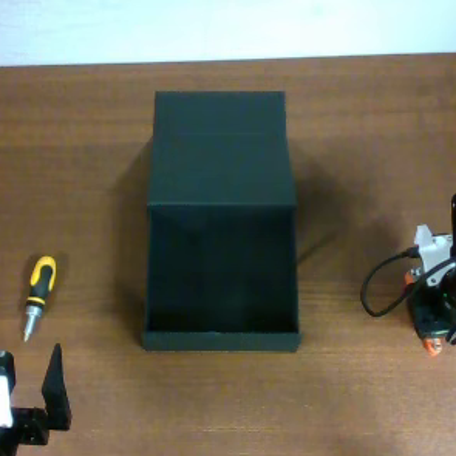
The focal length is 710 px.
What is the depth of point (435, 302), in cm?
83.3
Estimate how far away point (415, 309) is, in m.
0.843
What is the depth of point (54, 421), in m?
0.729
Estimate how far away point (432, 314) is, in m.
0.842
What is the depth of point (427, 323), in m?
0.838
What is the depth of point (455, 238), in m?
0.789
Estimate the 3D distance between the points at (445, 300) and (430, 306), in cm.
4.1
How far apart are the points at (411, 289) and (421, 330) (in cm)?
5.1
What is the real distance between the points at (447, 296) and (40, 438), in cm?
47.2
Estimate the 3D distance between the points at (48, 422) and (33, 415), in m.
0.054
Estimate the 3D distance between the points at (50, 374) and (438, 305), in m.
0.451
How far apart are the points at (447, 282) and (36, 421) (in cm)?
48.0
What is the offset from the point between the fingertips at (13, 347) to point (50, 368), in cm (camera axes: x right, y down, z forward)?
4.9, 1.8, -4.2
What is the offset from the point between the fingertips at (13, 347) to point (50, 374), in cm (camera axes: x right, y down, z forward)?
5.0, 2.3, -5.1
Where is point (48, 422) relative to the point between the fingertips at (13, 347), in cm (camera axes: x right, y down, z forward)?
4.5, 7.5, -3.4
